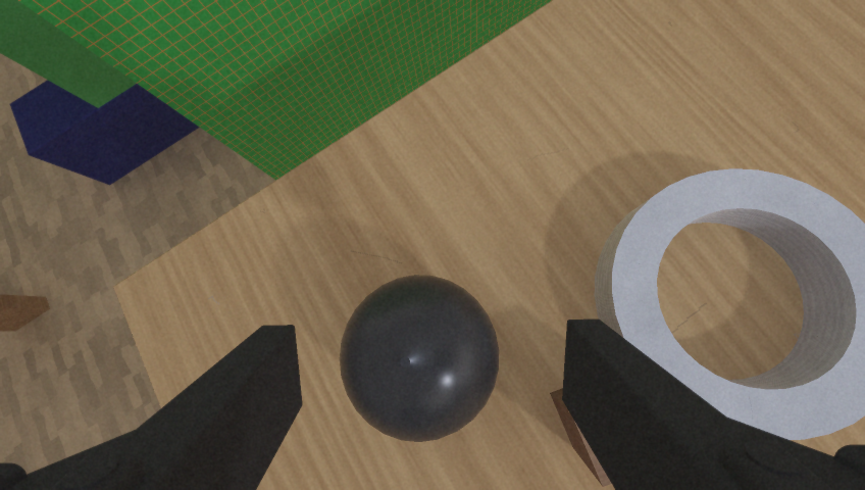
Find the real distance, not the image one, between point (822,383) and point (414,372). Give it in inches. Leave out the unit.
6.4
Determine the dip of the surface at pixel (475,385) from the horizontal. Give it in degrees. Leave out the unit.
50
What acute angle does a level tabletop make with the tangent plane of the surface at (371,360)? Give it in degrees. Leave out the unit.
23
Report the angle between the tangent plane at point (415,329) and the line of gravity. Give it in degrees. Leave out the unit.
67
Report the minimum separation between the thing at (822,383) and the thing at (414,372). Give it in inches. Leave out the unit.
2.1
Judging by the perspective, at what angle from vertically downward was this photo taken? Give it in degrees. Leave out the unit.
13
